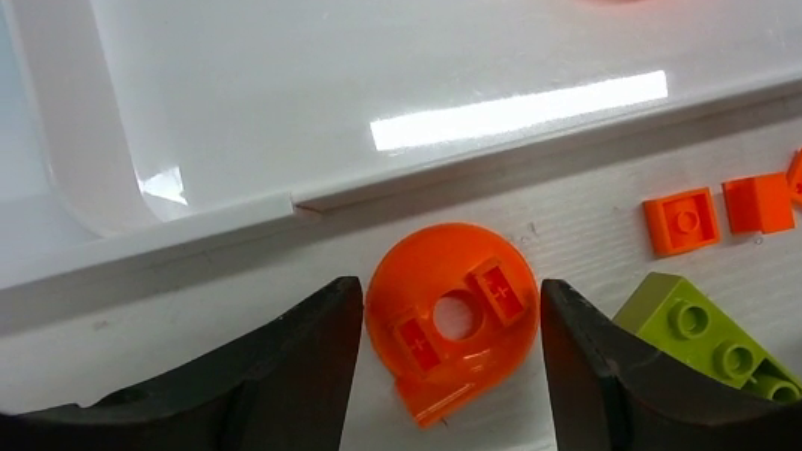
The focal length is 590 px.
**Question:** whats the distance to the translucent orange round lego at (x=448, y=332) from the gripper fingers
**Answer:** My estimate: 0.5 inches.

